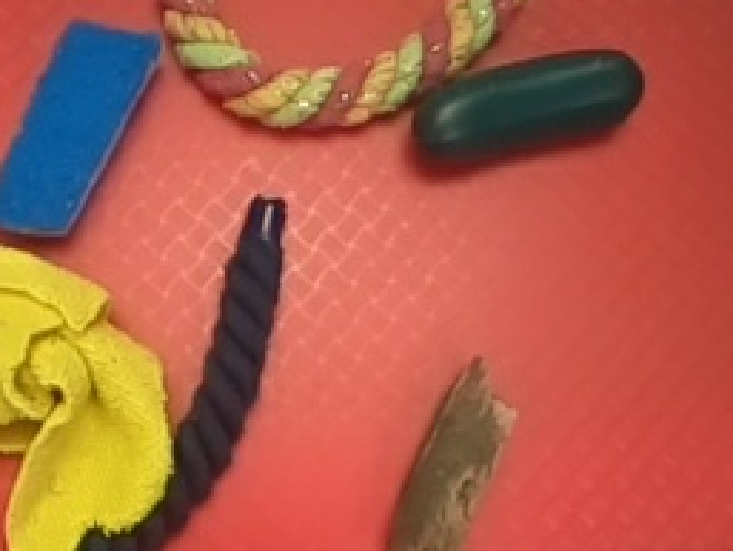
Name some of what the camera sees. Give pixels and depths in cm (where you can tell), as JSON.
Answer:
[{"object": "navy rope", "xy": [221, 415]}, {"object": "wood chip", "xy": [454, 469], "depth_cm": 27.4}]

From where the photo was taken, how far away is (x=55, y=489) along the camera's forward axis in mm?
253

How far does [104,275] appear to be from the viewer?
289 mm

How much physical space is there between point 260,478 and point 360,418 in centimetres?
3.6

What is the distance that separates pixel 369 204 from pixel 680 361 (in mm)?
112

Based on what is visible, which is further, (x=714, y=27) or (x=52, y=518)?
(x=714, y=27)

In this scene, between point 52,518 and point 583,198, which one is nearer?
point 52,518

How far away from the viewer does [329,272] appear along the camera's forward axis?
0.301 metres

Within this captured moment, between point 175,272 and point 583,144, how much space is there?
0.139 metres

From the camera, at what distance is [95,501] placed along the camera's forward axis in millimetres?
256

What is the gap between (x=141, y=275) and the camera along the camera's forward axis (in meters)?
0.291

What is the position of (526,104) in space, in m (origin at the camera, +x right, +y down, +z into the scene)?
(0.049, -0.052, 0.302)

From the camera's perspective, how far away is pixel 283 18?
31.8cm

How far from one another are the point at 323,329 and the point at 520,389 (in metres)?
0.065

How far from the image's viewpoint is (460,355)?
0.301 metres

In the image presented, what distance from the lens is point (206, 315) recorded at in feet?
0.955

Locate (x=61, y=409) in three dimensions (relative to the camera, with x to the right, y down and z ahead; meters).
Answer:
(-0.083, 0.036, 0.251)
